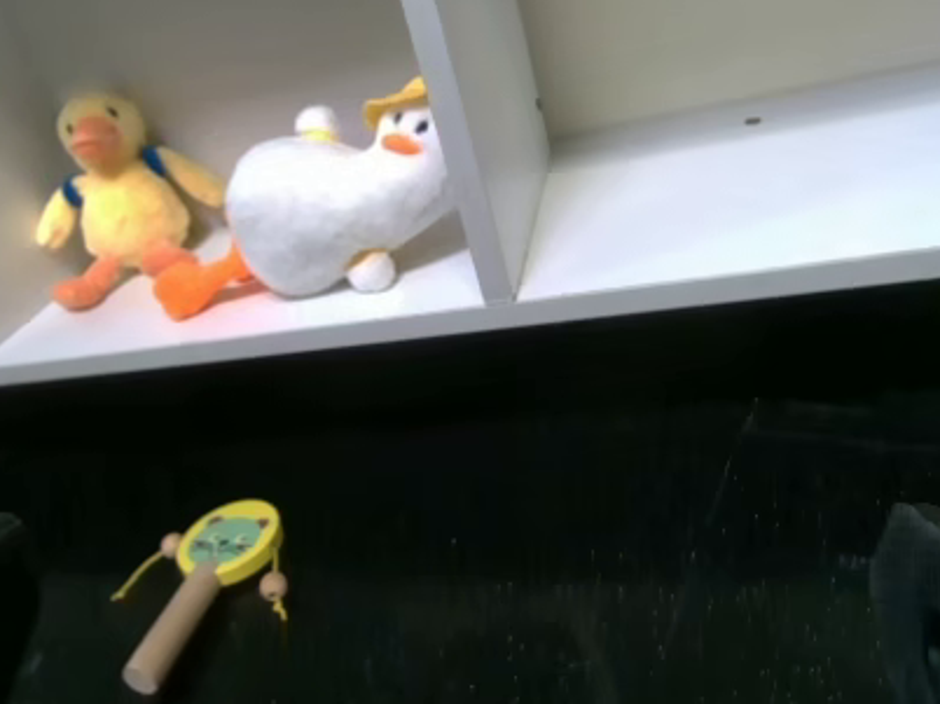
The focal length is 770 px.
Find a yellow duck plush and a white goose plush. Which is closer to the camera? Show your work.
Yellow duck plush: pixel (120, 197), depth ≈ 47.1 cm
White goose plush: pixel (335, 202), depth ≈ 34.5 cm
Comparison: 34.5 < 47.1
Closer to the camera: white goose plush
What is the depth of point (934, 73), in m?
0.398
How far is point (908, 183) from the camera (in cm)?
31.0
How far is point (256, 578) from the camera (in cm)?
34.4
